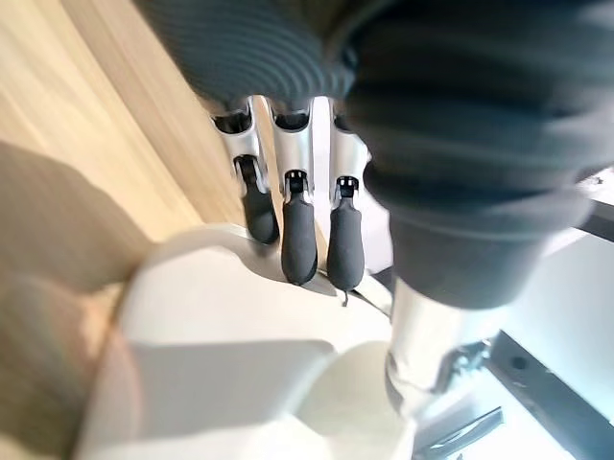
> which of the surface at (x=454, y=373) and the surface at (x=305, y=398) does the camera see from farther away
The surface at (x=305, y=398).
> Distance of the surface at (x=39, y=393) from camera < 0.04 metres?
No.
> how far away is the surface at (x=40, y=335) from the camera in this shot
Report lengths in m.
About 0.08 metres.
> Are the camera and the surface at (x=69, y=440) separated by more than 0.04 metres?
Yes.
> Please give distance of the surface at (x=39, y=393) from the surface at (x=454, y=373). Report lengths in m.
About 0.11 metres.
